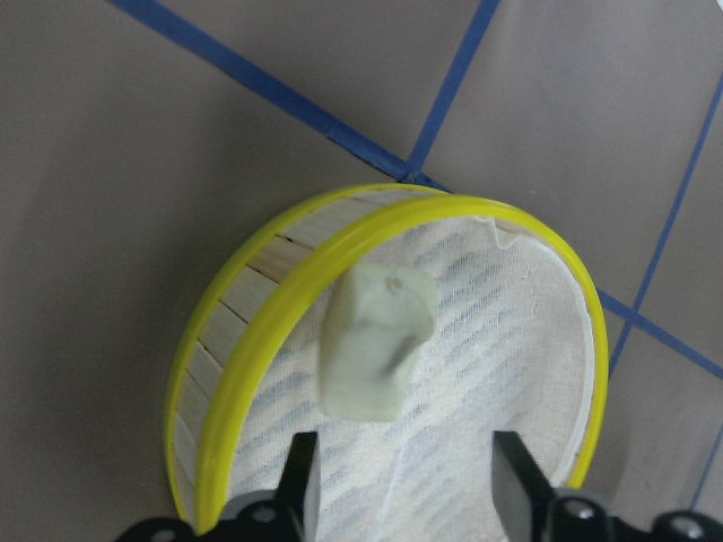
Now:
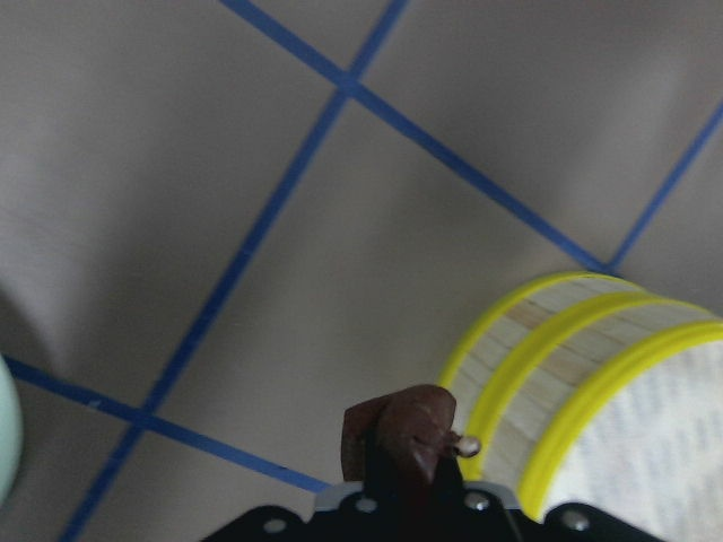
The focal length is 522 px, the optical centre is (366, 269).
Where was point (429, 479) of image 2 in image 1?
on the gripper
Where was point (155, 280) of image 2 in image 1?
out of view
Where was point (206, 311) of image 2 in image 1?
out of view
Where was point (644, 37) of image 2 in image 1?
out of view
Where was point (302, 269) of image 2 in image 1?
out of view
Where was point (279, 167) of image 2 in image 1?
out of view
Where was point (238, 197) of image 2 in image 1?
out of view
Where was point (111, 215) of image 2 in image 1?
out of view
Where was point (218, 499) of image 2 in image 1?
out of view
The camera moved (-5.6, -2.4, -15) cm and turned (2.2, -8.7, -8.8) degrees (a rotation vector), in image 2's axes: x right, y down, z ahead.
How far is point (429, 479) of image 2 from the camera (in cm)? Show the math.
In image 1: it moves with the camera, so can't triangulate
Estimated depth ≈ 13.0 cm
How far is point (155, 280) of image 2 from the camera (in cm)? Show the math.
In image 1: out of view, so can't triangulate
Estimated depth ≈ 31.9 cm
